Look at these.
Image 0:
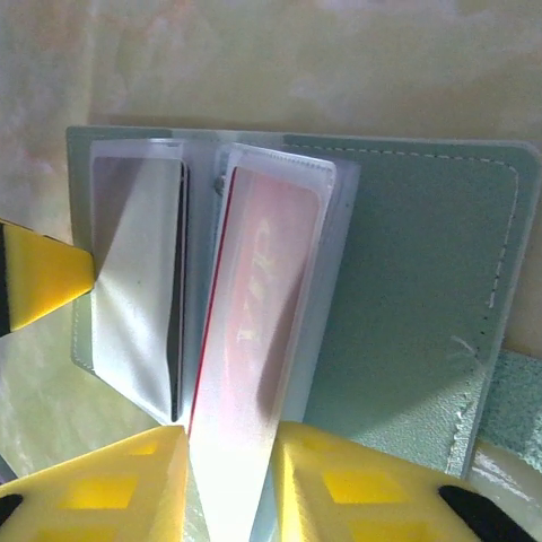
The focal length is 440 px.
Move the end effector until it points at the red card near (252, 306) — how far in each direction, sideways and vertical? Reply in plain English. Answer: The offset is 0.006 m to the right and 0.019 m up.
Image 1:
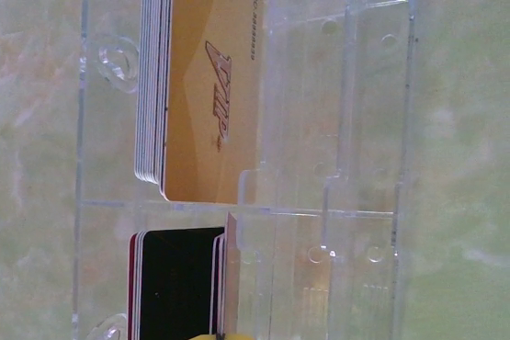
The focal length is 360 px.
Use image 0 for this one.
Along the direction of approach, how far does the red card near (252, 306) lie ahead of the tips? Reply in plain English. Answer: 0.025 m along the approach axis.
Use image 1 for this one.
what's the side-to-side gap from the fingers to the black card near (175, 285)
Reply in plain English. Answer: About 0.015 m to the left.
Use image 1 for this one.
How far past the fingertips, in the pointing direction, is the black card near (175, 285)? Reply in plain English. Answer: Something like 0.023 m.
